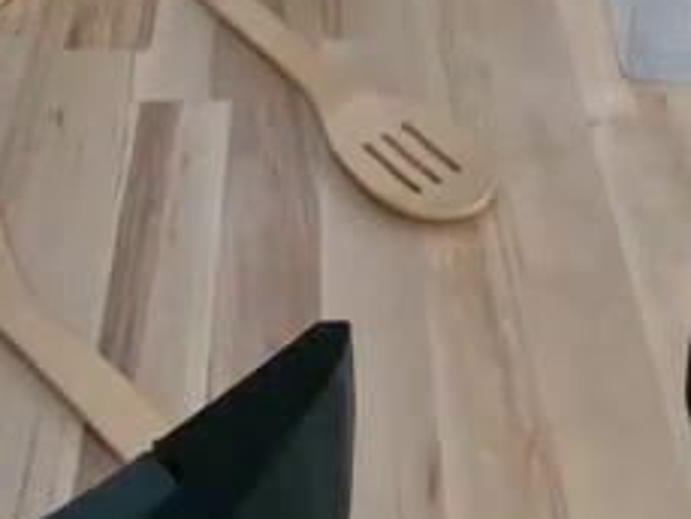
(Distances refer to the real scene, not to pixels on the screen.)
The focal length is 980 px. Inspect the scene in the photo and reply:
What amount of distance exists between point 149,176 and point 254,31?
0.112 m

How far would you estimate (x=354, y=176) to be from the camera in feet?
1.515

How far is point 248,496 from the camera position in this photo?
0.069m

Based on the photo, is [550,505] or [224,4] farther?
[224,4]

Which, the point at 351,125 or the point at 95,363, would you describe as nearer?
the point at 95,363

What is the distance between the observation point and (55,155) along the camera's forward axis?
1.548 ft

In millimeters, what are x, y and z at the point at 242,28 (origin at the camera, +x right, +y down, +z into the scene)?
(-54, -125, 527)

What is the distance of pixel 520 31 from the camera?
0.533m

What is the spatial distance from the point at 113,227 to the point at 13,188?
0.174ft

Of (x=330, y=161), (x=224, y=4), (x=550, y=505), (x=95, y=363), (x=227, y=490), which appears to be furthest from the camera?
(x=224, y=4)

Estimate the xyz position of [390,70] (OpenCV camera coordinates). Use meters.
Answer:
(0.025, -0.100, 0.512)

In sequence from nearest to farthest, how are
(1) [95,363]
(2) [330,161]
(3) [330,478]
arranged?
(3) [330,478]
(1) [95,363]
(2) [330,161]

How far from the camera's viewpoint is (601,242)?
439 mm

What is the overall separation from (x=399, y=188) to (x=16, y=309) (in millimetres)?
172

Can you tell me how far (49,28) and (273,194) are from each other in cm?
17.1

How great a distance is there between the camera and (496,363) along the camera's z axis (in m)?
0.400

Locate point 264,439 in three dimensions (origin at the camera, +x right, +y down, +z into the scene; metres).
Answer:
(-0.006, 0.014, 0.078)

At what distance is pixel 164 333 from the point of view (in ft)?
1.341

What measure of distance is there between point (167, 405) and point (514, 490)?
0.446ft

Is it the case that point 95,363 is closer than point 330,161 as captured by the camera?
Yes

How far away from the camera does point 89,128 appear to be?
0.482m

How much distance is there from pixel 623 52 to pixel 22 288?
31.4 centimetres

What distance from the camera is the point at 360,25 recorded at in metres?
0.535
